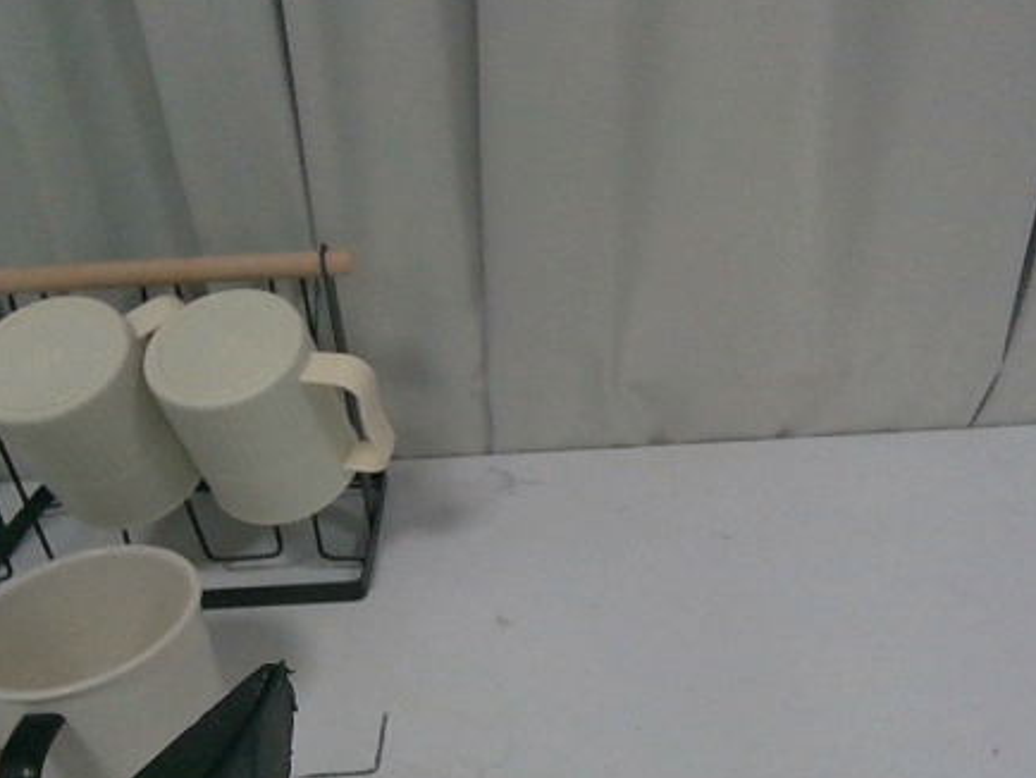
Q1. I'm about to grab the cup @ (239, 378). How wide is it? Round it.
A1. 0.09 meters

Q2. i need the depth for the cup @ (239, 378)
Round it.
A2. 0.42 meters

